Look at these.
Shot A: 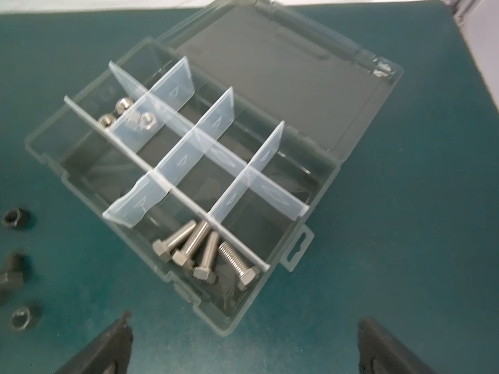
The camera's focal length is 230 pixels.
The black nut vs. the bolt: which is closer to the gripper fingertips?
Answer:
the bolt
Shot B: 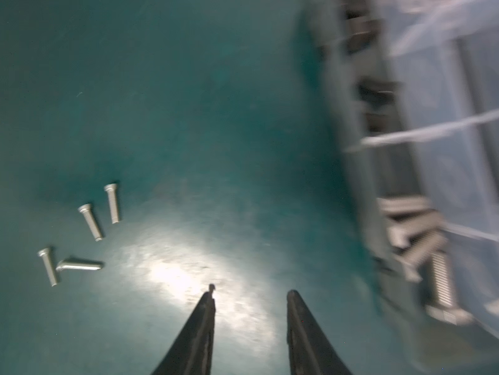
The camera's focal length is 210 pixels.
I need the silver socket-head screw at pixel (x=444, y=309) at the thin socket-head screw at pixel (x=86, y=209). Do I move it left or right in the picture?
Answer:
left
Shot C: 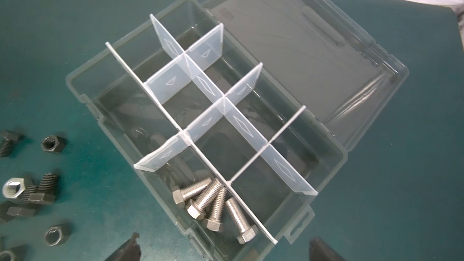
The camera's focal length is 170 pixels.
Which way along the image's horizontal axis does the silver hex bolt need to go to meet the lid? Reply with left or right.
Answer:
right
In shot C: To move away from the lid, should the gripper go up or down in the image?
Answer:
down
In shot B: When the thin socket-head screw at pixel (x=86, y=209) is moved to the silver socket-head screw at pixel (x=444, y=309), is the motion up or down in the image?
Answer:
down
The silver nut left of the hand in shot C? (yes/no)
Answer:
yes
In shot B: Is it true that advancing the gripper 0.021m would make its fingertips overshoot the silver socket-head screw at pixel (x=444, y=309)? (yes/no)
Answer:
no
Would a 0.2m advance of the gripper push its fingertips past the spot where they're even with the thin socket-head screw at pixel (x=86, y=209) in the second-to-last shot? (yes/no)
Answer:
yes
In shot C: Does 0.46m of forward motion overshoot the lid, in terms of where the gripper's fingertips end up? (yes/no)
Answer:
yes
